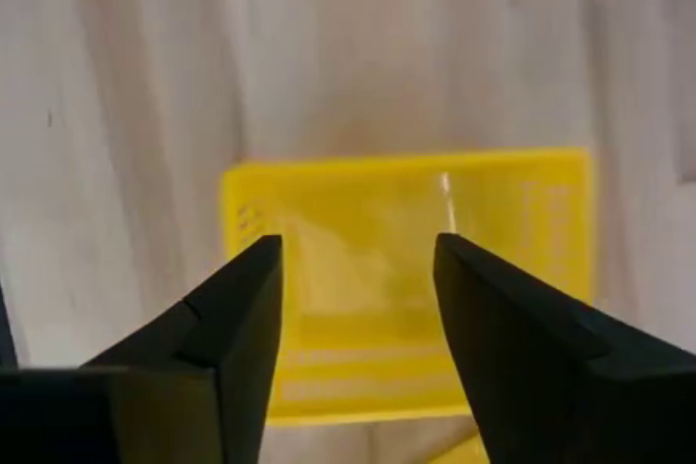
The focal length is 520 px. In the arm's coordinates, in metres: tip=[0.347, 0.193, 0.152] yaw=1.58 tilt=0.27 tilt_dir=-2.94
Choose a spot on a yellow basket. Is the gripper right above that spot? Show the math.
Yellow basket: pixel (359, 210)
Spot straight below the gripper: (359, 186)
Error right in the picture: about 0.001 m
Error up in the picture: about -0.012 m
Picture right, in the arm's axes = (cos(yaw), sin(yaw)) = (cos(1.58), sin(1.58)) = (-0.009, 1.000)
Picture up, in the arm's axes = (-sin(yaw), cos(yaw)) = (-1.000, -0.009)
Move = error right * picture right + error up * picture up = 0.001 * (-0.009, 1.000) + (-0.012) * (-1.000, -0.009) = (0.012, 0.001) m
Goal = tip + move = (0.347, 0.193) + (0.012, 0.001) = (0.359, 0.194) m
Distance to move = sqrt(0.012^2 + 0.001^2) = 0.012 m
Lined up (within 0.02 m)? 0.012 < 0.02, so yes
